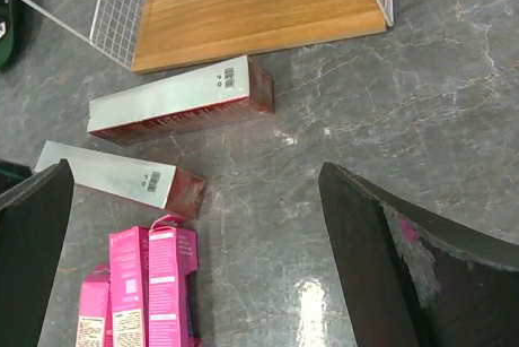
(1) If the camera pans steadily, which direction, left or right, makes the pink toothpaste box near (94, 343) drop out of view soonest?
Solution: right
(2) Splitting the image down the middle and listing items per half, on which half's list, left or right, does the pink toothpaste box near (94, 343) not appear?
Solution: right
